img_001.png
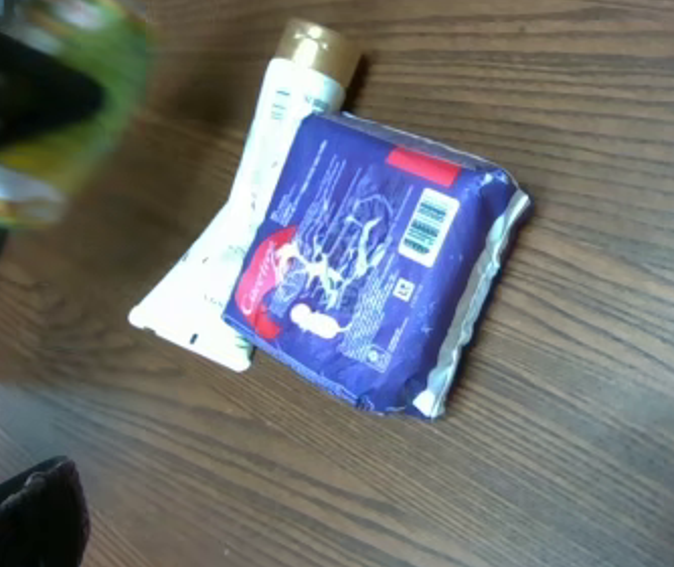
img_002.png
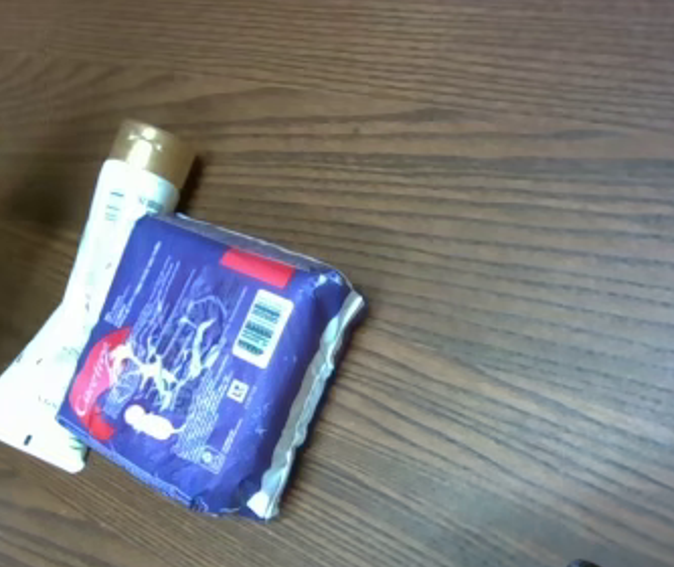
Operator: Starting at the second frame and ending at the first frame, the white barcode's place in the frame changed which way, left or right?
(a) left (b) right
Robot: b
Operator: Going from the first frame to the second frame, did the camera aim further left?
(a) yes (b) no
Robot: b
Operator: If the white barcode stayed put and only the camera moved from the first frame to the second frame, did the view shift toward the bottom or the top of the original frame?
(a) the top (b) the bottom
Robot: a
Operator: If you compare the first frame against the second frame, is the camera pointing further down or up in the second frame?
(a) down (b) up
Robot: b
